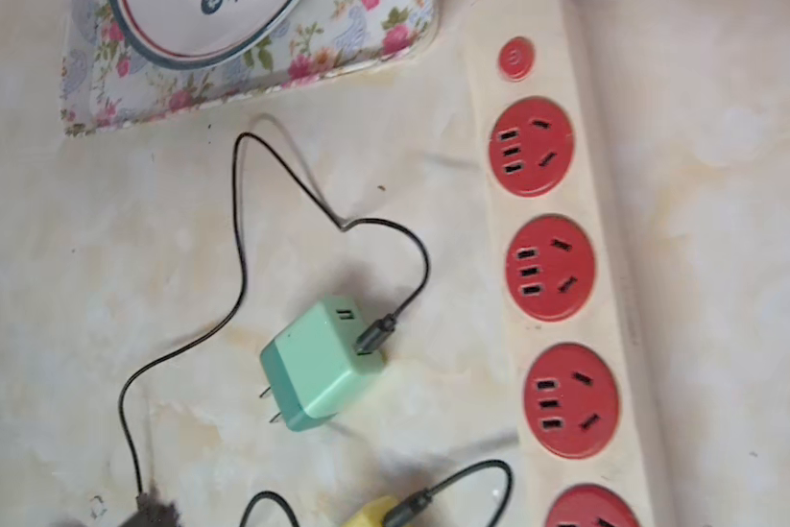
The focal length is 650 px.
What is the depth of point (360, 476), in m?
0.30
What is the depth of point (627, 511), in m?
0.22
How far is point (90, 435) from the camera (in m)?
0.39
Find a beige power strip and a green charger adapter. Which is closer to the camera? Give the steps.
Beige power strip: at (603, 514), depth: about 22.4 cm
Green charger adapter: at (321, 362), depth: about 29.4 cm
Compare the depths: 22.4 < 29.4
Closer: beige power strip
